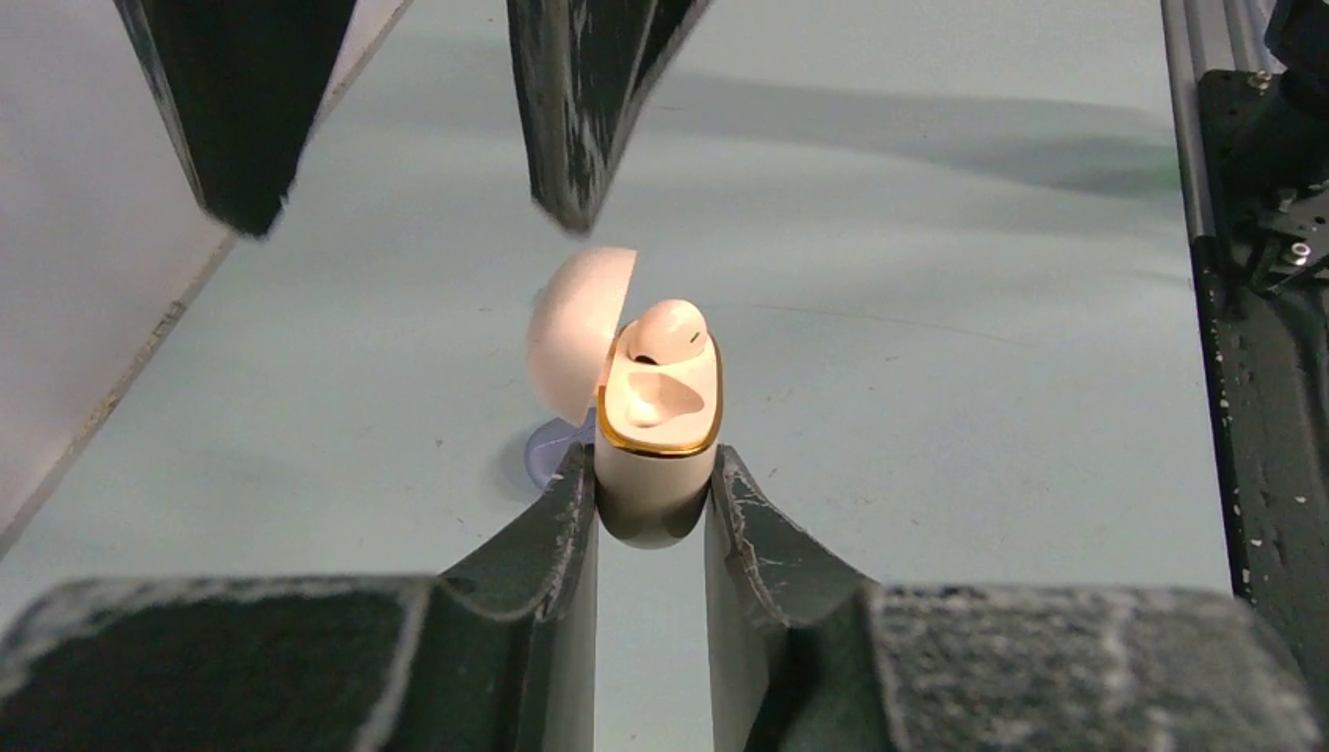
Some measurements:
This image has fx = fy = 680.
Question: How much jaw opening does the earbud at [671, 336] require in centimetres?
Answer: 1.3 cm

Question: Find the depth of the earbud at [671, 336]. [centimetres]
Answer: 11.4 cm

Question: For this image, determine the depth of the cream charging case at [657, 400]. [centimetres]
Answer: 11.5 cm

